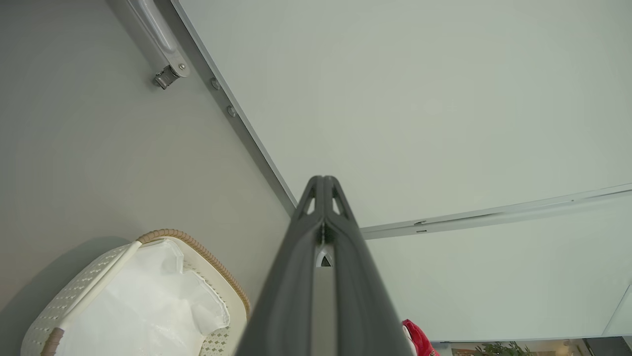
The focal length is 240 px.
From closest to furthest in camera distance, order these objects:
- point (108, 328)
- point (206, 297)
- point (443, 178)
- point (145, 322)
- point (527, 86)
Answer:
point (108, 328), point (145, 322), point (206, 297), point (527, 86), point (443, 178)

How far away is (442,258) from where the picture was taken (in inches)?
36.77

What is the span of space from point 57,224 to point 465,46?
31.93 inches

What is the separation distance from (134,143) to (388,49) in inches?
22.81

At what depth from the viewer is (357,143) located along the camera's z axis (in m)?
0.701

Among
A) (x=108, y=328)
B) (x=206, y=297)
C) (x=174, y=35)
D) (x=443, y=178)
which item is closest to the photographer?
(x=108, y=328)

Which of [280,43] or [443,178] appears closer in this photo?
[280,43]

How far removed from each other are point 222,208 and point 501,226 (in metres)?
0.898

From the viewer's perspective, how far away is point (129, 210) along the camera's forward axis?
1.459ft

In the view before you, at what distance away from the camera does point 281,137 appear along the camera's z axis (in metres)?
0.734

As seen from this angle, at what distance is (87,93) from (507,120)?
90.5cm

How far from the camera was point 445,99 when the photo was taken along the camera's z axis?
1.919 feet

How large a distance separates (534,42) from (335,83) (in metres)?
0.427

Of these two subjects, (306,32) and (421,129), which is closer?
(306,32)

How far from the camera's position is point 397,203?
811 millimetres

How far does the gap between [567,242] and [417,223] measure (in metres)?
0.510

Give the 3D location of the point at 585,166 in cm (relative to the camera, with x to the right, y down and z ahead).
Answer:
(72.4, -0.9, 61.1)

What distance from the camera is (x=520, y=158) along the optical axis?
64.1 centimetres

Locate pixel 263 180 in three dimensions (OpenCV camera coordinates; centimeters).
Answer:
(-18.6, 3.6, 86.2)

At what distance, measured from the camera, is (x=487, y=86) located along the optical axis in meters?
0.548

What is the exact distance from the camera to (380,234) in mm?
919

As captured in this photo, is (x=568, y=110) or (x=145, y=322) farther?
(x=568, y=110)

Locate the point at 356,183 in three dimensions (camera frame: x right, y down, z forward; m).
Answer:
(0.133, 0.044, 0.791)
